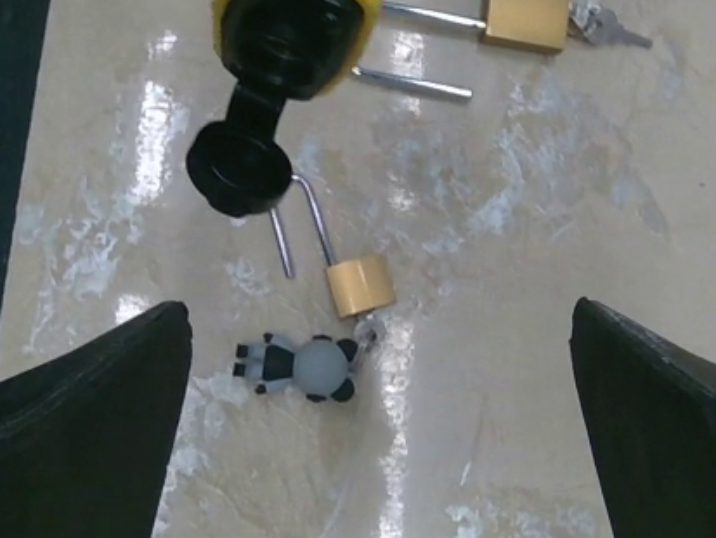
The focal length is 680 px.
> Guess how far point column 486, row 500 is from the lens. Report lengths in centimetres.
33.4 centimetres
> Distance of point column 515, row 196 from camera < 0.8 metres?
yes
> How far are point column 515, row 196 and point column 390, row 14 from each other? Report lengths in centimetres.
12.2 centimetres
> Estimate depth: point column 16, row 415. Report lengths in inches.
3.4 inches
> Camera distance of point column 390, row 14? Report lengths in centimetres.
36.9 centimetres
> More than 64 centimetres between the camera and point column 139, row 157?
no
